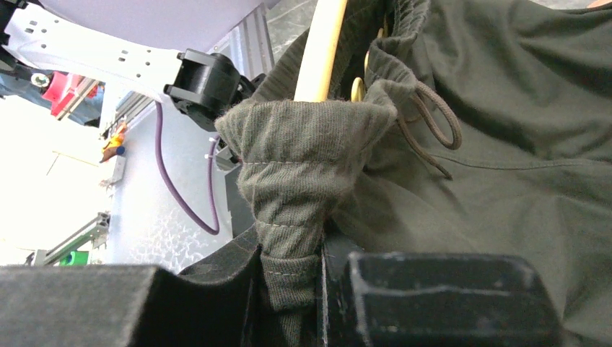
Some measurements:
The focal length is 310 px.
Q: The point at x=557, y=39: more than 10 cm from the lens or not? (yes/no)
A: Yes.
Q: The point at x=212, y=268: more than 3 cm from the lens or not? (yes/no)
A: Yes.
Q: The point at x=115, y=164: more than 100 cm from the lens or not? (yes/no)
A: No.
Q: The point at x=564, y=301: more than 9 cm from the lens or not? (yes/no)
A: Yes.
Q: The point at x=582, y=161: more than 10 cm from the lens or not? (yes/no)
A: Yes.
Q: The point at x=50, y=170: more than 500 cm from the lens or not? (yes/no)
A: No.
